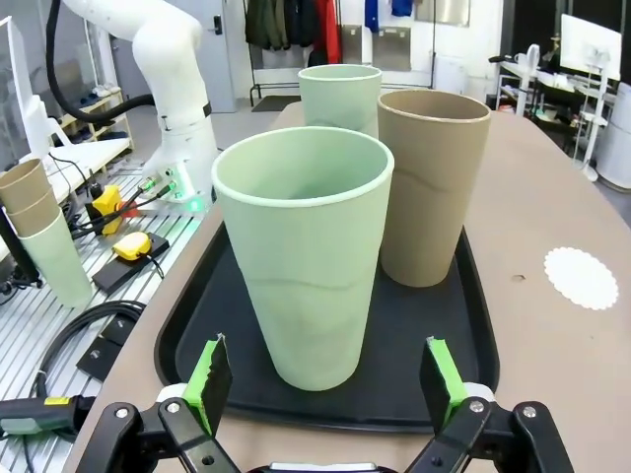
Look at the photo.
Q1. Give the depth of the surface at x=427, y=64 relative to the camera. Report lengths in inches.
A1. Maybe 135.7 inches.

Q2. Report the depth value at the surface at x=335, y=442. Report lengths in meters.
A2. Approximately 0.209 meters.

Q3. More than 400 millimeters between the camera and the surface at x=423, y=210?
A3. Nope

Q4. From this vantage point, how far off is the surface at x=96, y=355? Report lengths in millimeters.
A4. It's roughly 414 millimeters from the lens.

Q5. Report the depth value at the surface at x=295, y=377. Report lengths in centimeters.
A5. About 22.9 centimeters.

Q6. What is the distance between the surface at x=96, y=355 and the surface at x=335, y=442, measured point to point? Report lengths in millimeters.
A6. I get 379 millimeters.

